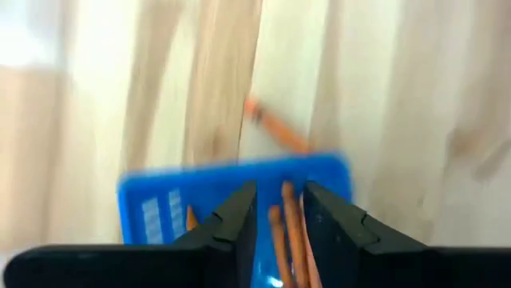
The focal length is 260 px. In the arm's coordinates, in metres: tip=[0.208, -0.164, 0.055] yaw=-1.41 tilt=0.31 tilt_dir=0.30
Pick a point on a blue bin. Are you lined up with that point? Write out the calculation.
Blue bin: pixel (156, 193)
Where the gripper would land: (277, 169)
Error right in the image ≈ -0.070 m
Error up in the image ≈ -0.009 m
Image right, in the arm's axes = (cos(yaw), sin(yaw)) = (cos(-1.41), sin(-1.41)) = (0.160, -0.987)
Image up, in the arm's axes = (-sin(yaw), cos(yaw)) = (0.987, 0.160)
Move = error right × image right + error up × image up = -0.070 × (0.160, -0.987) + (-0.009) × (0.987, 0.160) = (-0.020, 0.068) m
Target = tip + move = (0.208, -0.164) + (-0.020, 0.068) = (0.188, -0.096) m
Distance to move = √((-0.020)² + 0.068²) = 0.071 m
Lined up (within 0.02 m)? 0.071 ≥ 0.02, so no
